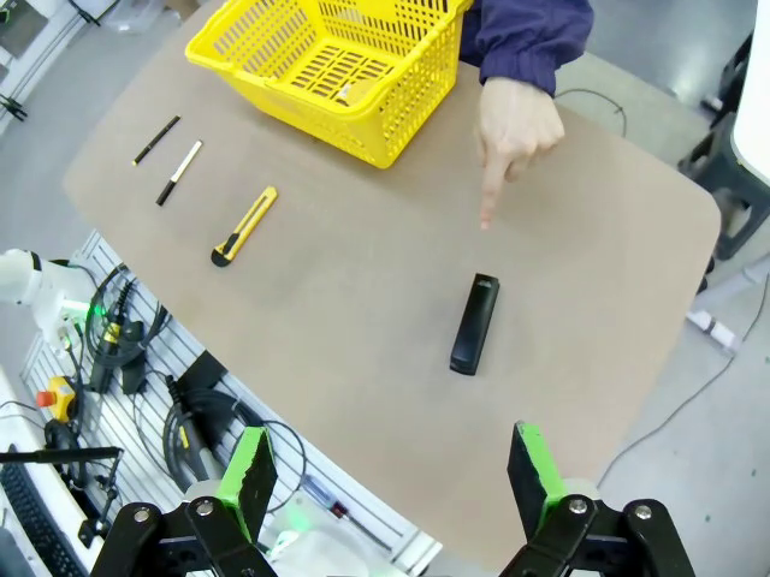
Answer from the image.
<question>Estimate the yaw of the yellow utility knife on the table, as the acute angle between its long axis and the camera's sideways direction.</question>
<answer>Roughly 49 deg.</answer>
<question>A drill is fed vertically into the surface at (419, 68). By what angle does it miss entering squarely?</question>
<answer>Roughly 75 deg.</answer>
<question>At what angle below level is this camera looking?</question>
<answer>Roughly 70 deg.</answer>
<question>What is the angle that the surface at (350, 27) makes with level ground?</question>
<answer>Roughly 86 deg.</answer>
